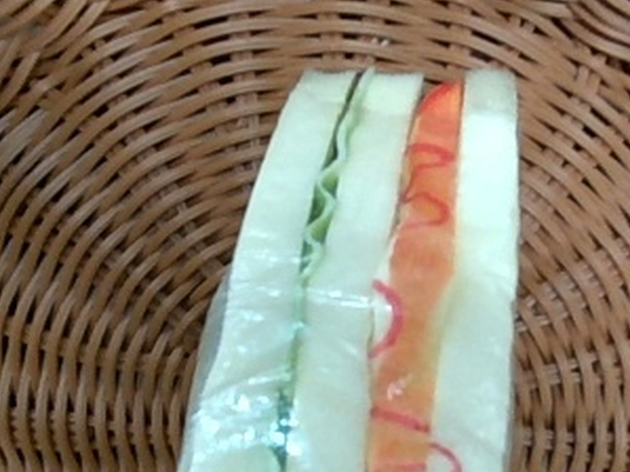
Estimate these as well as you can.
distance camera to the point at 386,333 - 134 mm
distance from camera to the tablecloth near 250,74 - no tablecloth in view
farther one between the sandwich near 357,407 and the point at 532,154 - the point at 532,154
